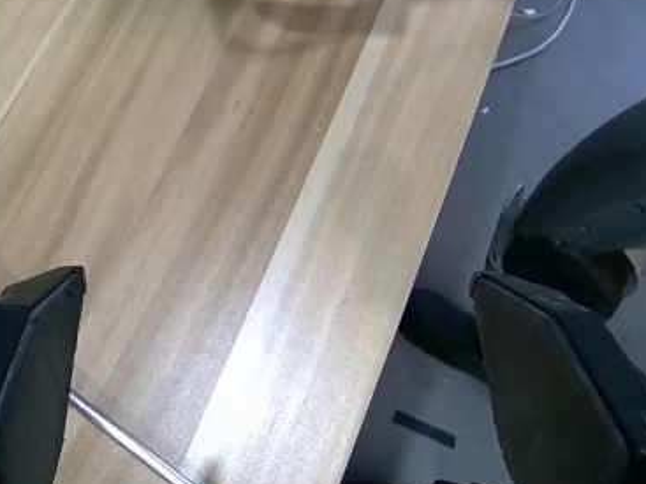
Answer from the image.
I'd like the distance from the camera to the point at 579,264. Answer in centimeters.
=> 49.2
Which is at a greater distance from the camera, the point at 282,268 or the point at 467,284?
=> point at 467,284
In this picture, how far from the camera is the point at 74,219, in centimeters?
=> 27.4
